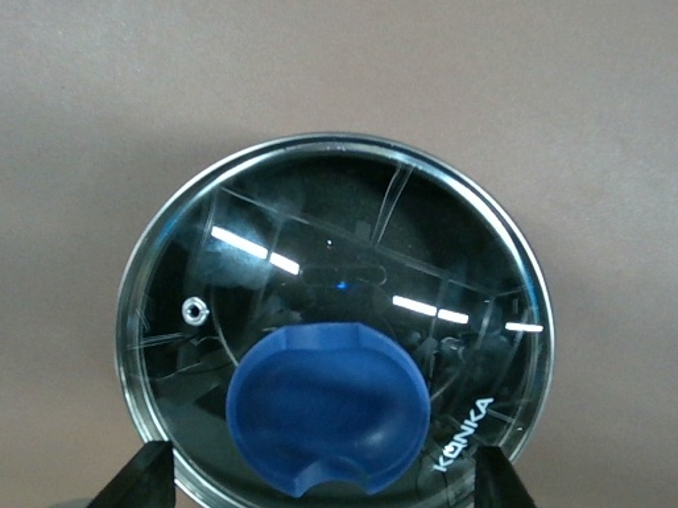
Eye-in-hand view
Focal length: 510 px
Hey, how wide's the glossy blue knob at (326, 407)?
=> 0.064m
